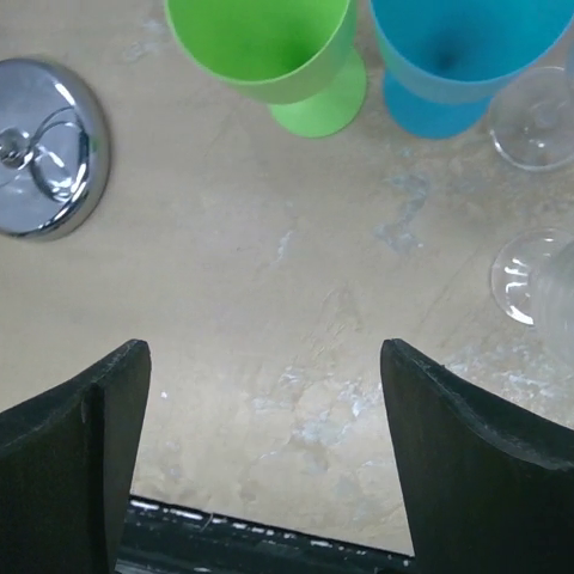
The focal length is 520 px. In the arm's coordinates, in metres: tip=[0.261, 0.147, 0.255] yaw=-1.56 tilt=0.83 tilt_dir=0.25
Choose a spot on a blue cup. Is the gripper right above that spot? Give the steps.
Blue cup: pixel (459, 47)
Going straight down, the gripper lands at: (352, 285)
Gap right in the image ≈ 0.067 m
Gap up in the image ≈ 0.144 m
Image right, in the arm's axes = (cos(yaw), sin(yaw)) = (cos(-1.56), sin(-1.56)) = (0.011, -1.000)
Image up, in the arm's axes = (-sin(yaw), cos(yaw)) = (1.000, 0.011)
Move = gap right × image right + gap up × image up = 0.067 × (0.011, -1.000) + 0.144 × (1.000, 0.011) = (0.145, -0.065) m
New position = tip + move = (0.261, 0.147) + (0.145, -0.065) = (0.406, 0.082) m
Length of the move = √(0.145² + (-0.065)²) = 0.159 m
Lined up (within 0.02 m)? 0.159 ≥ 0.02, so no
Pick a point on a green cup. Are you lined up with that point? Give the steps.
Green cup: pixel (273, 44)
Going straight down, the gripper lands at: (352, 285)
Gap right in the image ≈ -0.037 m
Gap up in the image ≈ 0.144 m
Image right, in the arm's axes = (cos(yaw), sin(yaw)) = (cos(-1.56), sin(-1.56)) = (0.011, -1.000)
Image up, in the arm's axes = (-sin(yaw), cos(yaw)) = (1.000, 0.011)
Move = gap right × image right + gap up × image up = -0.037 × (0.011, -1.000) + 0.144 × (1.000, 0.011) = (0.144, 0.039) m
New position = tip + move = (0.261, 0.147) + (0.144, 0.039) = (0.405, 0.186) m
Length of the move = √(0.144² + 0.039²) = 0.149 m
Lined up (within 0.02 m)? 0.149 ≥ 0.02, so no
